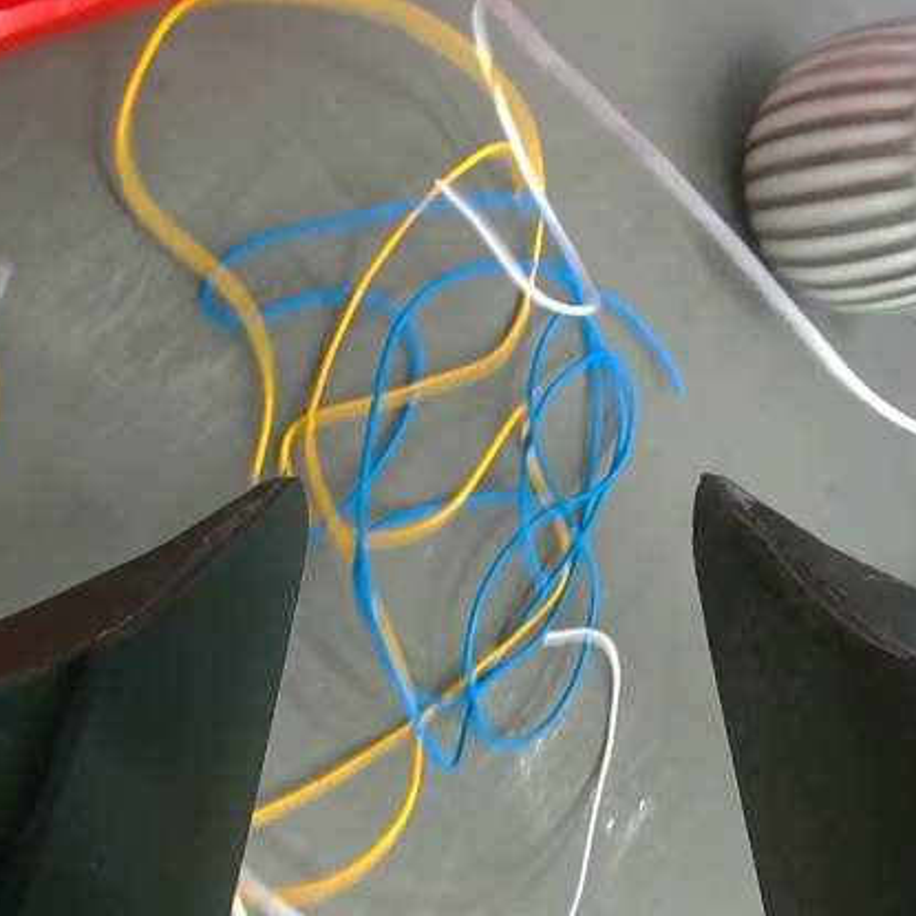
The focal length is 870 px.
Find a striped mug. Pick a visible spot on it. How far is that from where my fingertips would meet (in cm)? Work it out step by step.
Where the fingertips would meet: pixel (493, 498), depth ≈ 14.9 cm
Striped mug: pixel (897, 144), depth ≈ 26.1 cm
Ahead = object depth − fingertip depth = 26.1 − 14.9 = 11.2 cm
Right of the fingertips ≈ 12.4 cm
Down from the fingertips ≈ -9.3 cm
Distance = √(ahead² + right² + down²) = √(11.2² + 12.4² + (-9.3)²) = 19.1 cm
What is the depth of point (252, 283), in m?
0.20
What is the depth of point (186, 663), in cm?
9.6
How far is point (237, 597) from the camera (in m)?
0.11
